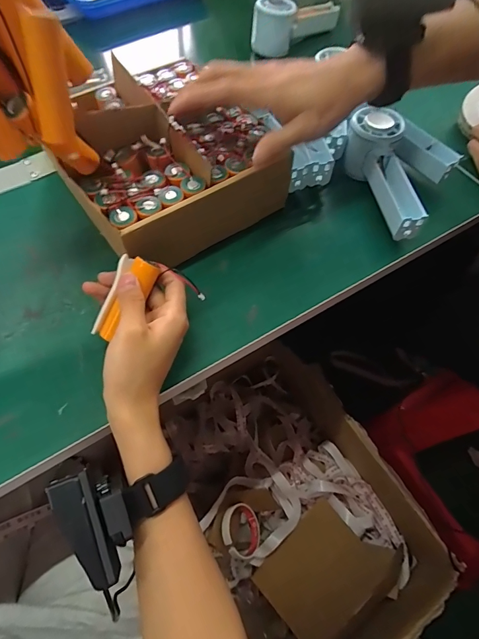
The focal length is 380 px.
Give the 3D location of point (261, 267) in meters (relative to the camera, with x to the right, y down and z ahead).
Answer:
(0.023, -0.052, 0.378)

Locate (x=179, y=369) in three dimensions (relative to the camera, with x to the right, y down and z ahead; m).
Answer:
(-0.051, 0.043, 0.323)

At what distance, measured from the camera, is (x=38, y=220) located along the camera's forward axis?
0.404 m

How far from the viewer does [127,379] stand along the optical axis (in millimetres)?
268

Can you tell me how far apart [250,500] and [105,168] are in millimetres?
612

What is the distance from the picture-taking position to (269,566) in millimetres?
705

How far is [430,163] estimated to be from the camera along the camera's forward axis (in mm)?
413

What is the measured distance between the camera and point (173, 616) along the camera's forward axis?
24.7 cm

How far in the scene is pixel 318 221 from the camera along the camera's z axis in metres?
0.414

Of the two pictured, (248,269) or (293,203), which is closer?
(248,269)

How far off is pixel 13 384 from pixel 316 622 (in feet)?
2.047

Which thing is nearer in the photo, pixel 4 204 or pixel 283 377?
pixel 4 204

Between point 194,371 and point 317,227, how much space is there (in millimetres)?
208

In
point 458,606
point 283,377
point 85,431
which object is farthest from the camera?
point 458,606

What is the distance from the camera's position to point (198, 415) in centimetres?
82.2

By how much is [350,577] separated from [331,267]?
568 millimetres

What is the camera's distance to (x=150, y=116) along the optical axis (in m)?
0.345

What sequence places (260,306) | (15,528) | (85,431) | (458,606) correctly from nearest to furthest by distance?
(85,431)
(260,306)
(15,528)
(458,606)

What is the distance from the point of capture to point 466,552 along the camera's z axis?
71.8 centimetres

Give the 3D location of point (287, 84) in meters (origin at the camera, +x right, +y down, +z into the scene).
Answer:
(0.038, -0.187, 0.300)

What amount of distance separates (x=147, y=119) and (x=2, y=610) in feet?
1.631

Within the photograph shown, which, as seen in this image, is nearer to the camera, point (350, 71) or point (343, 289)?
point (350, 71)

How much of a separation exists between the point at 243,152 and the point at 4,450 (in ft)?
1.057
